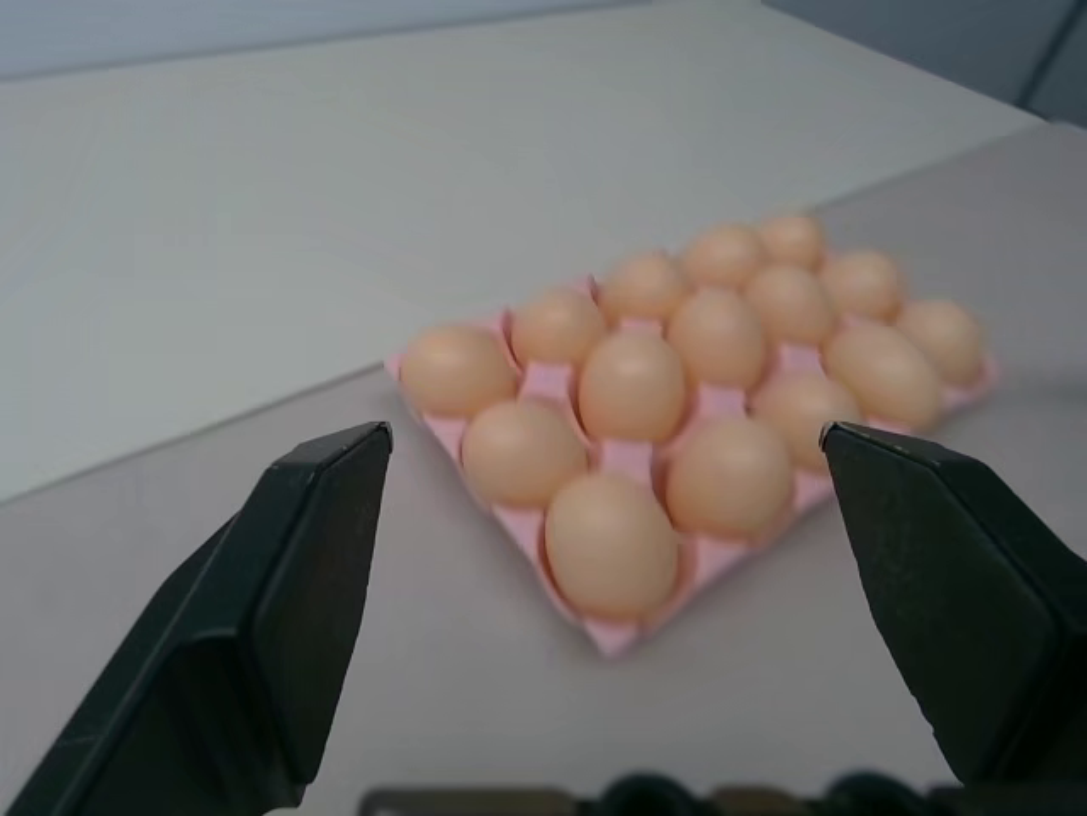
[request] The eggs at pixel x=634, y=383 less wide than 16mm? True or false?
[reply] False
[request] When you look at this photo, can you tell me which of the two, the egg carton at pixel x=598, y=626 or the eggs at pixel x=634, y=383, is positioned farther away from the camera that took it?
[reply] eggs
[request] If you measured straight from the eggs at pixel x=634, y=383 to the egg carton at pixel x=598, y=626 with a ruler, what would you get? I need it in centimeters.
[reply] 8.4
